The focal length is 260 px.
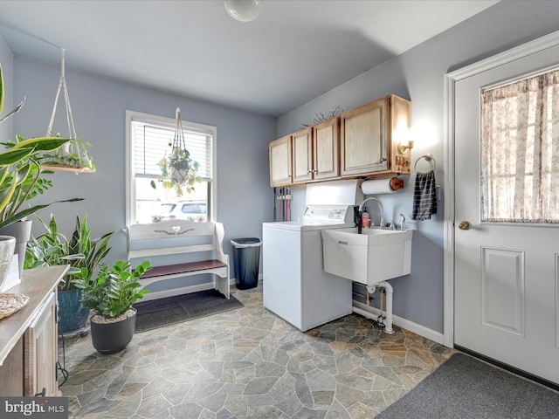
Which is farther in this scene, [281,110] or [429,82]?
[281,110]

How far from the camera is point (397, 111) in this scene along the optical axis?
2.22 m

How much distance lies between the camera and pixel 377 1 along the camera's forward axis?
1.82m

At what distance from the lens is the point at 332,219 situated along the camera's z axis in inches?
108

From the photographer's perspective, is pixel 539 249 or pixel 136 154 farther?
pixel 136 154

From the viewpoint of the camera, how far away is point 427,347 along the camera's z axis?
2.09 metres

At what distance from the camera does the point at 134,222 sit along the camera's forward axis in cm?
306

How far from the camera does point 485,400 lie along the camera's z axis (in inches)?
60.3

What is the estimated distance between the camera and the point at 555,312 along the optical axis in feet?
5.24

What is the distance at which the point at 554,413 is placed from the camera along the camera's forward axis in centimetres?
143

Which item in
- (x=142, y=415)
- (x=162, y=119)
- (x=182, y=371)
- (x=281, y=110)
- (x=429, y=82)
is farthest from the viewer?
(x=281, y=110)

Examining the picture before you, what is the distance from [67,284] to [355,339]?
2.54 m

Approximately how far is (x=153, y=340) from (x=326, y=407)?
1.54m

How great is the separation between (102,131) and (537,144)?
3.79 metres

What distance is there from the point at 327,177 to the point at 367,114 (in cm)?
73

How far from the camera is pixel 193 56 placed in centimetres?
245

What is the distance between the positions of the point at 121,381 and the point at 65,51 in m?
2.79

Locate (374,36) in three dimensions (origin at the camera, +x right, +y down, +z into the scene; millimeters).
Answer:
(789, -1443, 2176)

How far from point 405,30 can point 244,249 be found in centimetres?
284

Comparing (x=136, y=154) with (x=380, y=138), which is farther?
(x=136, y=154)

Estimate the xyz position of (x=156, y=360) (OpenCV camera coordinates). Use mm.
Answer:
(-914, 1122, 1947)

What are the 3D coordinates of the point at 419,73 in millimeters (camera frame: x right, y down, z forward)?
(1221, -1183, 2277)

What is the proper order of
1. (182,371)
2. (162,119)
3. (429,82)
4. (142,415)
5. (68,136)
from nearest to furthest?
(142,415)
(182,371)
(429,82)
(68,136)
(162,119)
